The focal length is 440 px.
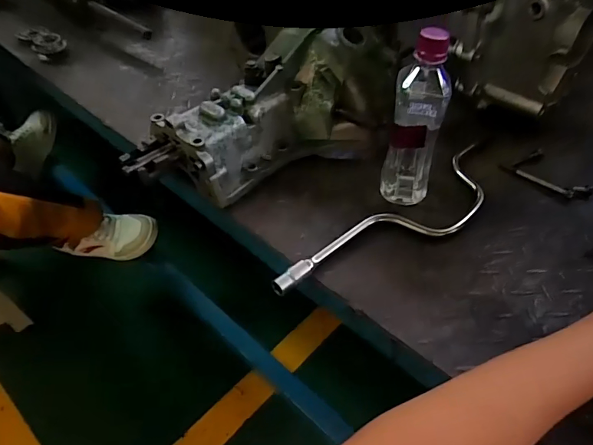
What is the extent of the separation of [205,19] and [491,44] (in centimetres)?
59.9

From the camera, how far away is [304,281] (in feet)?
1.552

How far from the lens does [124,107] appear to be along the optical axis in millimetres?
699

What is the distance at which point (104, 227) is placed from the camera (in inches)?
41.91

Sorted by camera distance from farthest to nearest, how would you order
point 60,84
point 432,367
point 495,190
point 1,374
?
point 1,374
point 60,84
point 495,190
point 432,367

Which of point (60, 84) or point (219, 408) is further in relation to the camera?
point (219, 408)

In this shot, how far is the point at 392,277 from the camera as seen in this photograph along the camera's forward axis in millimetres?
462

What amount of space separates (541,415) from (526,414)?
0.010 metres

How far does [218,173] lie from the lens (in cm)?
51.1

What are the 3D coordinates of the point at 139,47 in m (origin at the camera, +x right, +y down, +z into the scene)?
(-0.286, -0.321, 0.840)

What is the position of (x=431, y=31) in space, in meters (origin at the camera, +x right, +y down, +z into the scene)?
(0.130, -0.183, 0.416)

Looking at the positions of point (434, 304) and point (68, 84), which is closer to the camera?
point (434, 304)

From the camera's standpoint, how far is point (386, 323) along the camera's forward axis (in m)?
0.424

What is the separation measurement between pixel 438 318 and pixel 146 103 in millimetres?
538

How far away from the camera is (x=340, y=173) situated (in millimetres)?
590

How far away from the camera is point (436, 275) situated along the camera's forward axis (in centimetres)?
46.9

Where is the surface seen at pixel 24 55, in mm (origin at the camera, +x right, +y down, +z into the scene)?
(-471, -290, 815)

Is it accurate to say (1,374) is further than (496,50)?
Yes

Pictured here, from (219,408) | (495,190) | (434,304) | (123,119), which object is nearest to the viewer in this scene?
(434,304)

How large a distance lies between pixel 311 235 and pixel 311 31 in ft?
0.872

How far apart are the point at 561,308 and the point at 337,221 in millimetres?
261

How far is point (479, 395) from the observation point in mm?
293

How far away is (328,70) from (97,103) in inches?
14.81
